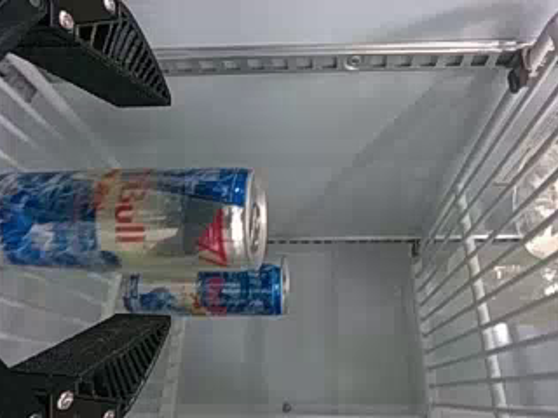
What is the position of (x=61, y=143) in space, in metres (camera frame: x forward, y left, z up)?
(0.263, 0.144, 0.044)

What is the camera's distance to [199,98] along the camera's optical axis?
0.25 metres

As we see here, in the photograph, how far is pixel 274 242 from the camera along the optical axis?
1.565 feet

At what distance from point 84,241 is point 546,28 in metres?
0.24

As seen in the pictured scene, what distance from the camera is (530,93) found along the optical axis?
0.621ft

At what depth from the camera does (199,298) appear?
30.8cm

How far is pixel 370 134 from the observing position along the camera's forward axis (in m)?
0.27

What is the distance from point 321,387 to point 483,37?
379 millimetres

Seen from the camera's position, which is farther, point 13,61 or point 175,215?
point 13,61

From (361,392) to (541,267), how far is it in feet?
0.98

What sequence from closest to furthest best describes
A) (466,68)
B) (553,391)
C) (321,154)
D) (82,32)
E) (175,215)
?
(82,32) → (175,215) → (466,68) → (321,154) → (553,391)

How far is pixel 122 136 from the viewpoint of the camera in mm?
289

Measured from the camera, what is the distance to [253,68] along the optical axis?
0.729ft

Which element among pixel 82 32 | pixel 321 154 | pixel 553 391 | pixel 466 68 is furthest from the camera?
pixel 553 391

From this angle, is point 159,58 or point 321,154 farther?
point 321,154

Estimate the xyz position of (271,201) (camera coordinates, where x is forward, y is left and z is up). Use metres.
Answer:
(0.378, 0.007, 0.008)

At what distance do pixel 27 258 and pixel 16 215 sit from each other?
21 millimetres

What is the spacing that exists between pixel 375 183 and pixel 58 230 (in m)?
0.25

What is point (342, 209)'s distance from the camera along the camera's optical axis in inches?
15.24

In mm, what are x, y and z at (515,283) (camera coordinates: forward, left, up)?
(206, -135, -43)

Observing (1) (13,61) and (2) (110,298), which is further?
(2) (110,298)

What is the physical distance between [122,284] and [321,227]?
0.694ft

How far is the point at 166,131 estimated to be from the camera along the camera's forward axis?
0.926 feet
